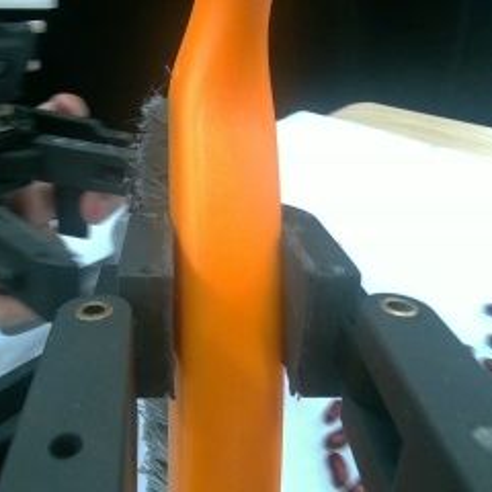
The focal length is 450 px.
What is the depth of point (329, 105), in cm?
147.4
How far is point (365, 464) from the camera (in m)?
0.069
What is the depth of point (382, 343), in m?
0.064
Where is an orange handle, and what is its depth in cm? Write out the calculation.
Location: (226, 404)
Edge pixels: (176, 245), (276, 246)
Span in the image = sqrt((276 - 176)^2 + (246 - 245)^2) = 100 px
True span ≈ 1.9 cm
Distance from the camera = focal length * true span / span in the image = 450 * 1.9 / 100 = 8.6 cm
